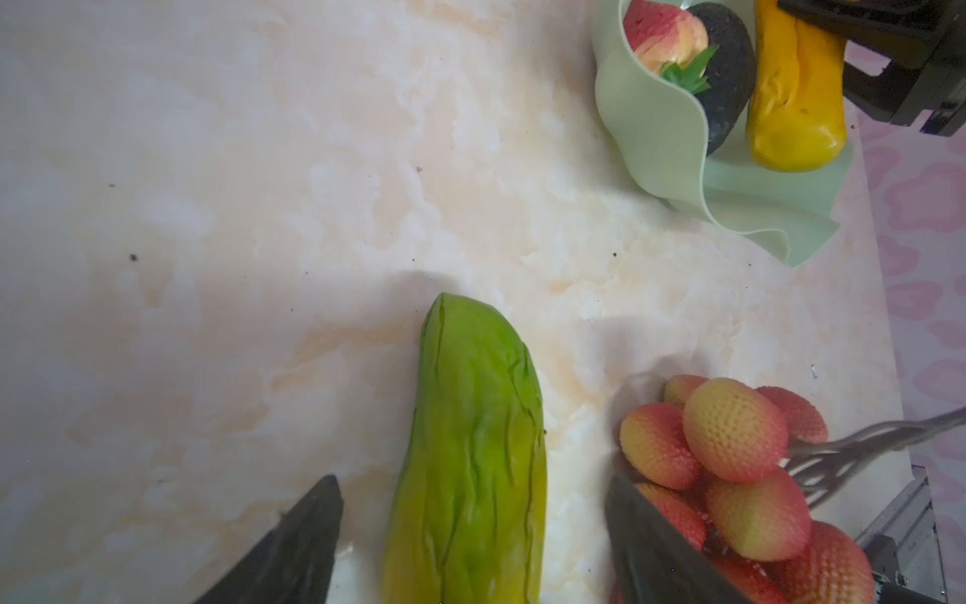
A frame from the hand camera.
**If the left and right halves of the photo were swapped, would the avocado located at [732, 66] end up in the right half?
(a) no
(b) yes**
a

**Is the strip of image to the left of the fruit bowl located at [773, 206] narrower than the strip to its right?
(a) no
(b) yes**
a

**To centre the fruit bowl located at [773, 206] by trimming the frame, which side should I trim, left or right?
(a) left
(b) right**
a

